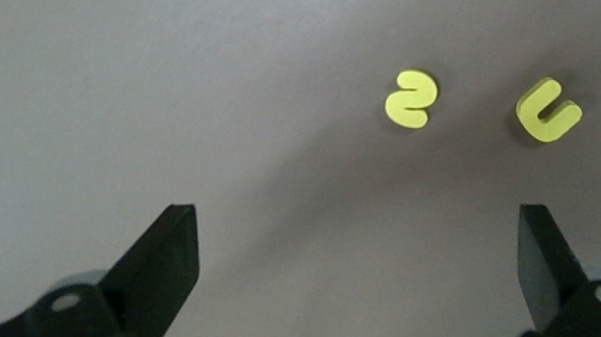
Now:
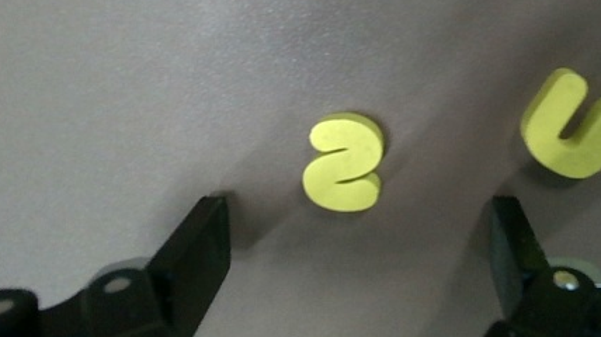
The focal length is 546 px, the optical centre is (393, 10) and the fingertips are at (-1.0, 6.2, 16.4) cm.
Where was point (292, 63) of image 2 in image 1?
[395, 32]
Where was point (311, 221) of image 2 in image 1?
[380, 130]
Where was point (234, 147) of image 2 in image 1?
[349, 74]
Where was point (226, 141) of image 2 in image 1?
[346, 69]
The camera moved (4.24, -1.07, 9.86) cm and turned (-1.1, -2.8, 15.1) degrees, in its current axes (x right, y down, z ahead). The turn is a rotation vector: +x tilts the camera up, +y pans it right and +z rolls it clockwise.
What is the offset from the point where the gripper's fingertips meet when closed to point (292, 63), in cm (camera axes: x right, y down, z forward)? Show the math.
In image 1: (395, 32)
Lens distortion: small
Without the rotation = (395, 32) rotated by (1.1, 2.8, -15.1) degrees = (426, 17)
Disparity in x = 426 - 292 = 134 px
Pixels from centre = 426 - 393 = 33 px
Depth = (focal length × move right - pixels from centre × move ahead) / disparity = (546 × 4.24 - 33 × 9.86) / 134 = (2315.04 - 325.38) / 134 = 1989.66 / 134 = 14.8 cm
Right of the camera = (x - centre x) × depth / focal length = (292 - 393) × 14.8 / 546 = -2.7 cm
Down from the camera = (y - centre y) × depth / focal length = (63 - 10) × 14.8 / 546 = 1.4 cm
From the fingertips = (right, down, depth) - fingertips = (-2.7, 1.4, 14.8) - (-1.0, 6.2, 16.4) = (-1.7, -4.8, -1.6) cm
Between the fingers? no
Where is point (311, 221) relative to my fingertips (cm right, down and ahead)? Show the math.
In image 1: (380, 130)
Lens distortion: small
Without the rotation = (380, 130) rotated by (1.1, 2.8, -15.1) degrees = (437, 115)
Disparity in x = 437 - 311 = 126 px
Pixels from centre = 437 - 393 = 44 px
Depth = (focal length × move right - pixels from centre × move ahead) / disparity = (546 × 4.24 - 44 × 9.86) / 126 = (2315.04 - 433.84) / 126 = 1881.2 / 126 = 14.9 cm
Right of the camera = (x - centre x) × depth / focal length = (311 - 393) × 14.9 / 546 = -2.2 cm
Down from the camera = (y - centre y) × depth / focal length = (221 - 10) × 14.9 / 546 = 5.8 cm
From the fingertips = (right, down, depth) - fingertips = (-2.2, 5.8, 14.9) - (-1.0, 6.2, 16.4) = (-1.2, -0.4, -1.5) cm
Between the fingers? yes
